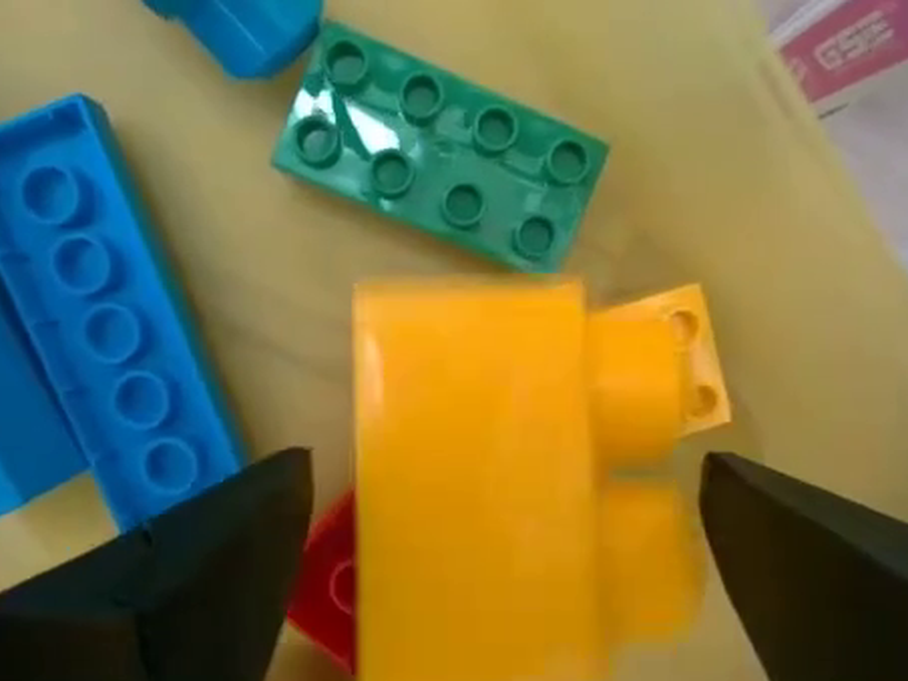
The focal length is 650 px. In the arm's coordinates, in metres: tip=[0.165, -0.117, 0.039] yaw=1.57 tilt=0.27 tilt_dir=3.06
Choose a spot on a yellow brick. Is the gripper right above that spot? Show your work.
Yellow brick: pixel (497, 501)
Spot straight below the gripper: (512, 476)
Error right in the image ≈ -0.004 m
Error up in the image ≈ -0.001 m
Image right, in the arm's axes = (cos(yaw), sin(yaw)) = (cos(1.57), sin(1.57)) = (0.001, 1.000)
Image up, in the arm's axes = (-sin(yaw), cos(yaw)) = (-1.000, 0.001)
Move = error right × image right + error up × image up = -0.004 × (0.001, 1.000) + (-0.001) × (-1.000, 0.001) = (0.001, -0.004) m
Target = tip + move = (0.165, -0.117) + (0.001, -0.004) = (0.166, -0.121) m
Distance to move = √(0.001² + (-0.004)²) = 0.004 m
Lined up (within 0.02 m)? 0.004 < 0.02, so yes
